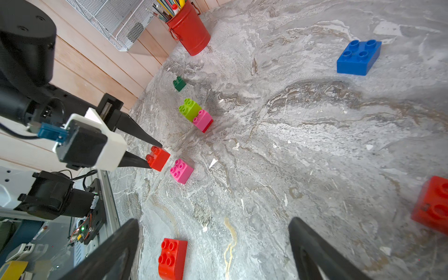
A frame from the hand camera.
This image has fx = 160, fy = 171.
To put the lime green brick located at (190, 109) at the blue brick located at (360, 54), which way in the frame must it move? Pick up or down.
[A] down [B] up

[B] up

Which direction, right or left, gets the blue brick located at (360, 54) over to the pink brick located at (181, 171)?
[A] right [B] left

[B] left

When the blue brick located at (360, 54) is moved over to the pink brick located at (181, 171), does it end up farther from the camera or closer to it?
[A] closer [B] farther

[B] farther

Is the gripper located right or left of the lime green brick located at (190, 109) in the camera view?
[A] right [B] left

[A] right

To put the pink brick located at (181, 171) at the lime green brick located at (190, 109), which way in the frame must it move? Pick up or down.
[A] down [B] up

[B] up

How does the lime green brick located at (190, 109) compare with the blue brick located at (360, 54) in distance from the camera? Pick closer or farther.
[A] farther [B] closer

[A] farther

